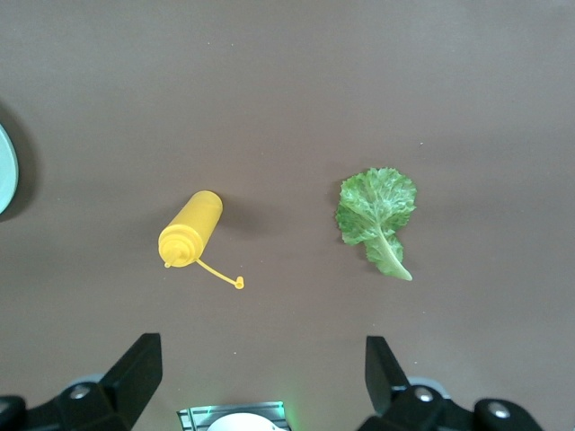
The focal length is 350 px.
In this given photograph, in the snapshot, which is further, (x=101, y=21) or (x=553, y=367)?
(x=553, y=367)

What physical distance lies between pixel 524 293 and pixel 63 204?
0.73 m

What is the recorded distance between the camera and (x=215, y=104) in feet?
1.47

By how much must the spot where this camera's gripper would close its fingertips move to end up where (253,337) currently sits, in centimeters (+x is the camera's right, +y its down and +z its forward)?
(-5.0, 14.3, 42.2)

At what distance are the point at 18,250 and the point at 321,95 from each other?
0.50m

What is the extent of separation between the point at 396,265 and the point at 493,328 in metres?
0.25

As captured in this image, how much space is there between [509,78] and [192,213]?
0.44m

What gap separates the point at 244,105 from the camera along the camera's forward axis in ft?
1.48

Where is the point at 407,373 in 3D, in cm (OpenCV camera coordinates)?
(21.2, 28.4, 62.3)

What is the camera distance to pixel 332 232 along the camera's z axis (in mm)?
519

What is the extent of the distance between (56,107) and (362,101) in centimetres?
39.7

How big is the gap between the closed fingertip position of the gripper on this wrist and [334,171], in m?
0.35

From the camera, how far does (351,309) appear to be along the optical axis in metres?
0.57

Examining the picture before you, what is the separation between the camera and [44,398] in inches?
24.52

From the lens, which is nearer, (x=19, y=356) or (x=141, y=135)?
(x=141, y=135)

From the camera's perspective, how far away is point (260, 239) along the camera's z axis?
1.708 feet

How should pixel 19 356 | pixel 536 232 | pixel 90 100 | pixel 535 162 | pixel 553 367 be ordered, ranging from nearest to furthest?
pixel 90 100, pixel 535 162, pixel 536 232, pixel 19 356, pixel 553 367

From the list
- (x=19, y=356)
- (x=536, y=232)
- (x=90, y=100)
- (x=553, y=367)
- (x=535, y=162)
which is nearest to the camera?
(x=90, y=100)

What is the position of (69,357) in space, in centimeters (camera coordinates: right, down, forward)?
(-37.9, 24.3, 59.2)

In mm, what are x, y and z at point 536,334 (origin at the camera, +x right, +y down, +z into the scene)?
(429, 204, 598)

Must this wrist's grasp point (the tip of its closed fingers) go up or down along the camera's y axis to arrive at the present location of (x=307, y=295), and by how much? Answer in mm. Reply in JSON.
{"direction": "down", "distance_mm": 67}

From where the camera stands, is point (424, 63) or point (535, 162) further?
point (535, 162)

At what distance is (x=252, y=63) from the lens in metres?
0.43

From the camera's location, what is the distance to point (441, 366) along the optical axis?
619 mm

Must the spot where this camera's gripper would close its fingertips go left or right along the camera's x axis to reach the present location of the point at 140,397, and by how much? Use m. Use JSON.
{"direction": "left", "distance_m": 0.045}

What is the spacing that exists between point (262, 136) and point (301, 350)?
1.209ft

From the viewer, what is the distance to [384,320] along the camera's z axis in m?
0.58
